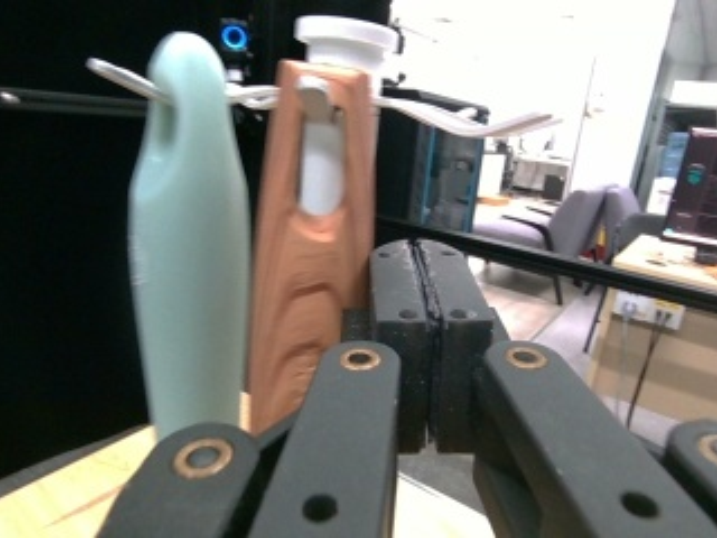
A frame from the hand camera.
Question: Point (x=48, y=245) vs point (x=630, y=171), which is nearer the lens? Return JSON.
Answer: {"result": "point (x=48, y=245)"}

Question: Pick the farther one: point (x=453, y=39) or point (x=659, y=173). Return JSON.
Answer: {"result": "point (x=453, y=39)"}

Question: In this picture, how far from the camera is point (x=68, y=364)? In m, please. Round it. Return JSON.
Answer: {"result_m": 1.2}

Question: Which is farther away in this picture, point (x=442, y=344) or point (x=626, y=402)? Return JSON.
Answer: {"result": "point (x=626, y=402)"}

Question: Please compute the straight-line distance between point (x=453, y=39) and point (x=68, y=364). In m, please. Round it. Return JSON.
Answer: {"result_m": 4.3}

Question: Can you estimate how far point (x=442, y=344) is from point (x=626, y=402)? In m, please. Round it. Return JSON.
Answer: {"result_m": 1.6}

